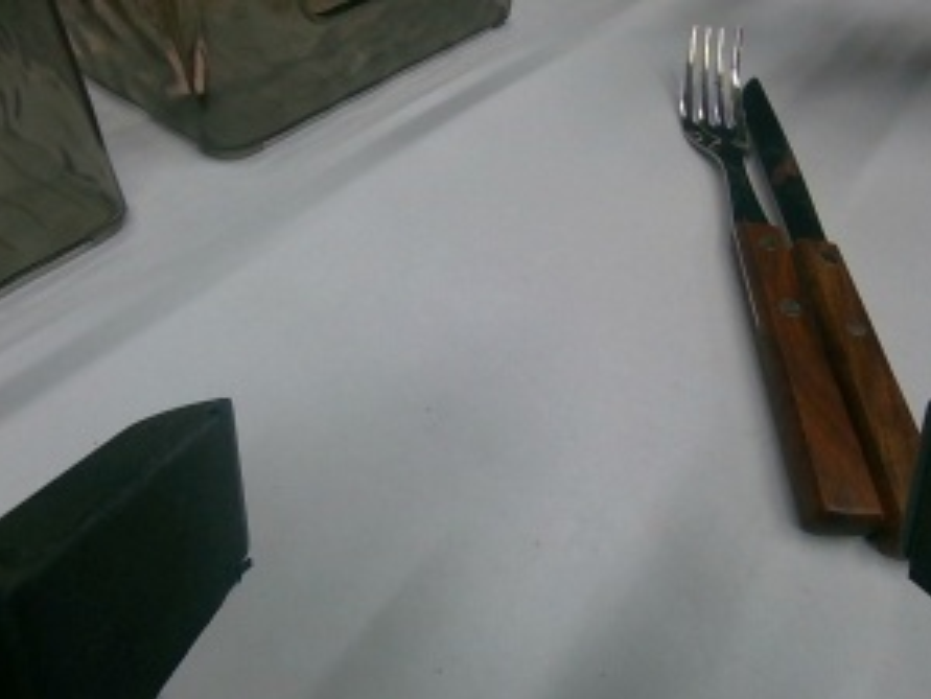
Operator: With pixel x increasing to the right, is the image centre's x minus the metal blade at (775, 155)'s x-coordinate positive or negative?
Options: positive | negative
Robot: negative
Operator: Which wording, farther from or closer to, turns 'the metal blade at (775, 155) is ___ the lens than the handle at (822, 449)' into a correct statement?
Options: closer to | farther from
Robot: farther from
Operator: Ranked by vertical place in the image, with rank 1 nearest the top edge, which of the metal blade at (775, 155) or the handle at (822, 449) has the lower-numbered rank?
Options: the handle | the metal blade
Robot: the metal blade
